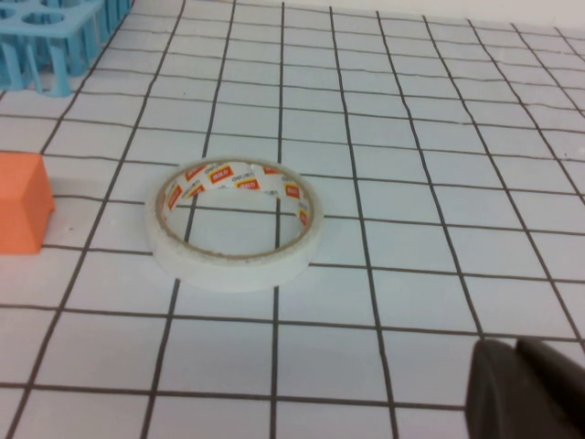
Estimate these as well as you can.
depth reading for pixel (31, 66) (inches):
15.4
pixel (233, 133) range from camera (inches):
15.4
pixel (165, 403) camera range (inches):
9.2
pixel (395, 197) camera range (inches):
14.0
